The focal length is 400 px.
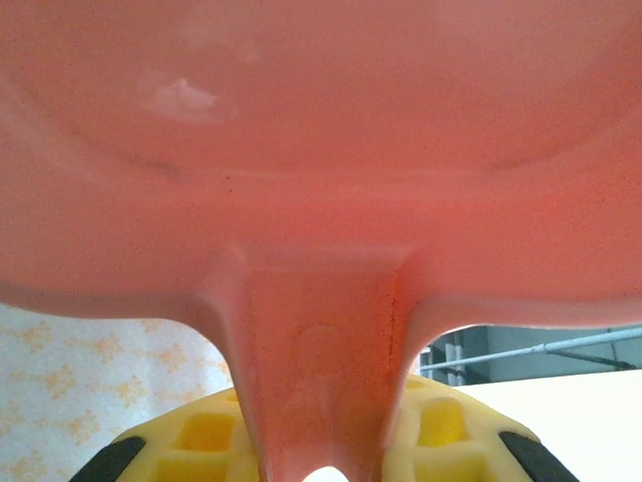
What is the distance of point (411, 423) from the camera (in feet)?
0.217

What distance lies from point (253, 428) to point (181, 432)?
0.041ft

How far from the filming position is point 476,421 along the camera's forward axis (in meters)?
0.064

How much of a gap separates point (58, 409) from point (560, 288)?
866mm

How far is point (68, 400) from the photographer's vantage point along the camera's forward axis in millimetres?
711

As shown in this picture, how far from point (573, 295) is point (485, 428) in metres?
0.027

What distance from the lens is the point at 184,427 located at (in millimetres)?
66

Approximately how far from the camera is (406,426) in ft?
0.215

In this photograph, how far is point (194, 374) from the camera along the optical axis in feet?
2.609

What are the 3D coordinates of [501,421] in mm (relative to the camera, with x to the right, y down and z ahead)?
(30, 29, 64)

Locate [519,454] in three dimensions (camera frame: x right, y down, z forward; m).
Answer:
(0.029, 0.030, 0.056)

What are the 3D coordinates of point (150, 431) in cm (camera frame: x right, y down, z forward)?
(-2.7, 3.1, 6.5)

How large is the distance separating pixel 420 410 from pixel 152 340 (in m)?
0.822

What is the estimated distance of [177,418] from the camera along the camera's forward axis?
68 mm

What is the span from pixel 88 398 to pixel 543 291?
854 millimetres

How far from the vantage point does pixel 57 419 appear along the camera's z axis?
69.4 cm

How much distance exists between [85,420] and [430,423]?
824 millimetres

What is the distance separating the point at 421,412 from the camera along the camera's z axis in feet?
0.225
